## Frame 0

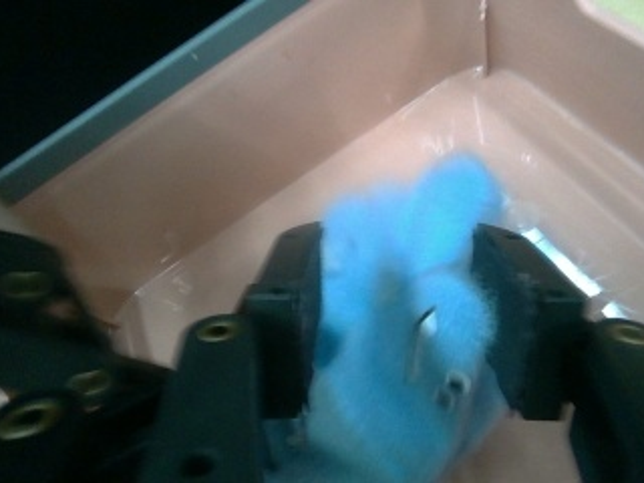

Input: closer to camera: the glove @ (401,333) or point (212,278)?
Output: The glove @ (401,333)
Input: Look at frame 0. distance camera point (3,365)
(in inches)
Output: 3.0 inches
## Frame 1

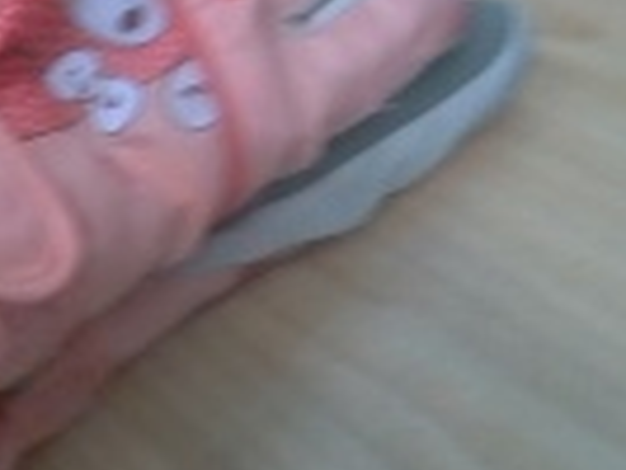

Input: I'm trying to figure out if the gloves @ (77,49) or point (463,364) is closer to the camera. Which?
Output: The gloves @ (77,49)
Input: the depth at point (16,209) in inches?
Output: 6.1 inches
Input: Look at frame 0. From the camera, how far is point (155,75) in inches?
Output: 6.5 inches
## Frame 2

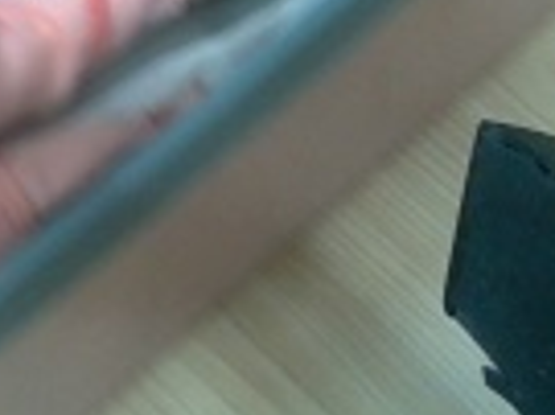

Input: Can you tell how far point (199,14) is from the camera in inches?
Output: 7.7 inches
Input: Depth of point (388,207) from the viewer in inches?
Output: 9.4 inches
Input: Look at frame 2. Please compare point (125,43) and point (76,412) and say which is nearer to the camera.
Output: Point (125,43)
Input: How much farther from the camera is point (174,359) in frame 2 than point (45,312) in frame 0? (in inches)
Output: 6.0 inches
